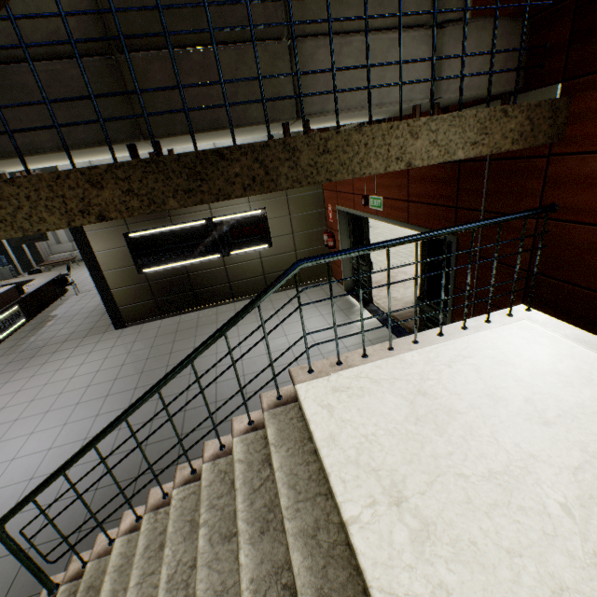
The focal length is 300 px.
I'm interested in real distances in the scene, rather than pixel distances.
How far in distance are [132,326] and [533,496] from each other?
8.72m

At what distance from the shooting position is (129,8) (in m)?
1.65

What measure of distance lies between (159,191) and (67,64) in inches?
35.0

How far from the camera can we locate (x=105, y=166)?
1.67m

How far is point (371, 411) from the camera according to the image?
203cm

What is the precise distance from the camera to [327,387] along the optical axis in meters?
2.31

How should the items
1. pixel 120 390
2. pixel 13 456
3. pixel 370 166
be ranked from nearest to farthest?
pixel 370 166 < pixel 13 456 < pixel 120 390

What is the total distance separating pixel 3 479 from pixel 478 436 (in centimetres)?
590

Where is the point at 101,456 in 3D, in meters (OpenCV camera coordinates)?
(-1.53, 1.23, 2.32)

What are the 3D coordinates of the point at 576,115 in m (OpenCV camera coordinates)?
(2.04, -1.34, 2.18)

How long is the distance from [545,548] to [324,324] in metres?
5.51

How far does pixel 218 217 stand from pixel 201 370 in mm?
3911

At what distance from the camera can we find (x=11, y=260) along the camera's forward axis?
47.6 feet

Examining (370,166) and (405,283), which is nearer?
(370,166)

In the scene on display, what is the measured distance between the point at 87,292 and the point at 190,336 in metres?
7.34

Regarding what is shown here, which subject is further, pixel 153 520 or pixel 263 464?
pixel 153 520

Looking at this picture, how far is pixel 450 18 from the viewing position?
2.12 m

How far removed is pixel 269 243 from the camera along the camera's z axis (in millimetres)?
8164

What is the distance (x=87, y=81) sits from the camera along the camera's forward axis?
1.72m

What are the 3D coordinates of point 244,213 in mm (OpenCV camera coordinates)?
(-1386, -2206, 7715)

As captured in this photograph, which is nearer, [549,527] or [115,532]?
[549,527]

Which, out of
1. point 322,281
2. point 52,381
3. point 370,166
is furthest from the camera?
point 322,281

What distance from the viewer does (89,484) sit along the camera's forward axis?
386cm
